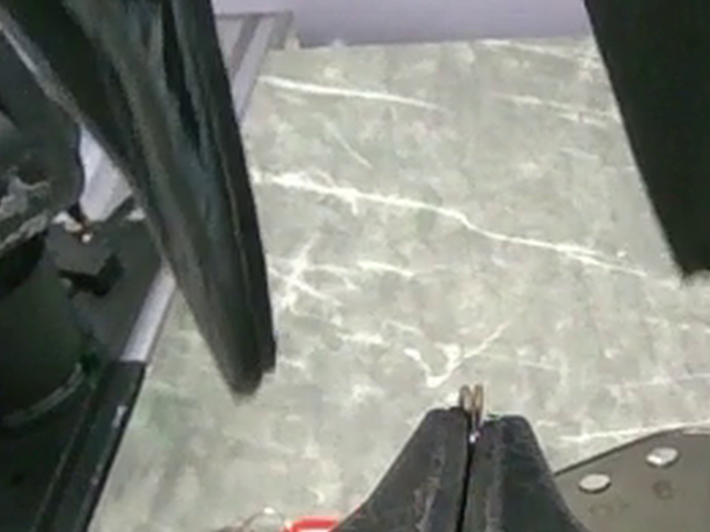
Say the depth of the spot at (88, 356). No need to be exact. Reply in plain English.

Looking through the camera, the spot at (88, 356) is about 48 centimeters away.

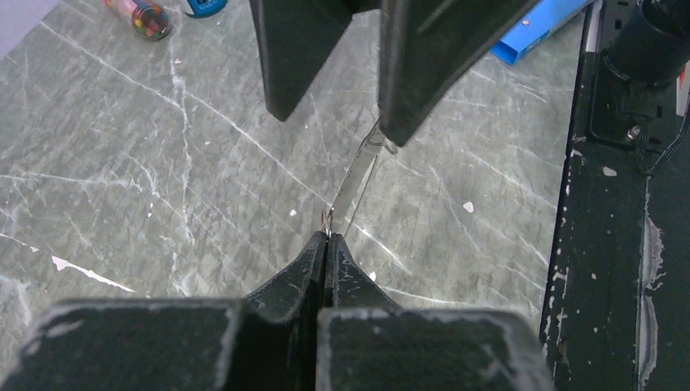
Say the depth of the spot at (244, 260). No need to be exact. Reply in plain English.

Looking through the camera, the spot at (244, 260) is about 31 centimeters away.

